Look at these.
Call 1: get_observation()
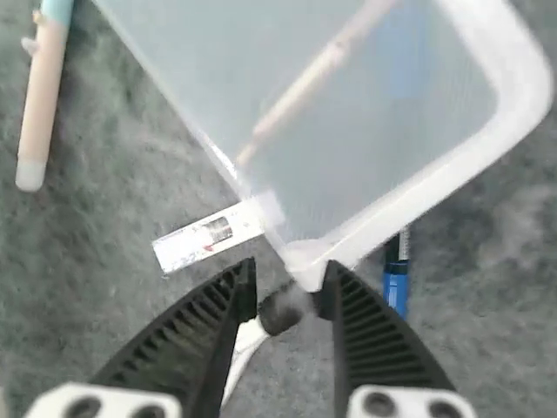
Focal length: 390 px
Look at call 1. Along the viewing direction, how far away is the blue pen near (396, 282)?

17.6cm

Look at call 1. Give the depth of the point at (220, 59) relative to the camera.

18.8cm

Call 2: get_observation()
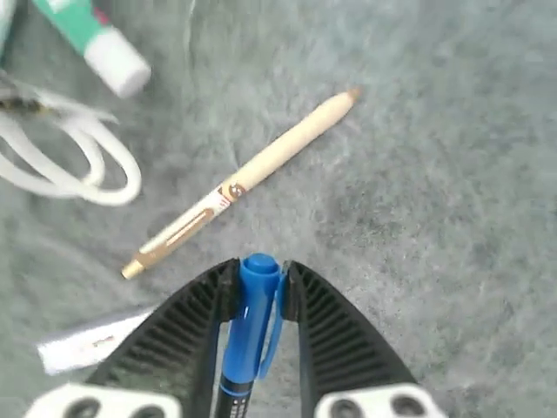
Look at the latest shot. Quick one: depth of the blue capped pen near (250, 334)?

13.0cm

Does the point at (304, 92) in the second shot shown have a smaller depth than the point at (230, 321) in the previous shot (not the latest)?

no

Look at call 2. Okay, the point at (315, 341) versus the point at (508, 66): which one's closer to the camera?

the point at (315, 341)

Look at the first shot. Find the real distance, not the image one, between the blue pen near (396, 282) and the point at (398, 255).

1.2cm

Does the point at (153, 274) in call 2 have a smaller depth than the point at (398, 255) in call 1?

no

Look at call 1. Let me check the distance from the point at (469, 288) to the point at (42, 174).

21.5cm

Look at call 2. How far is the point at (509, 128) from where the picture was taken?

20.8cm

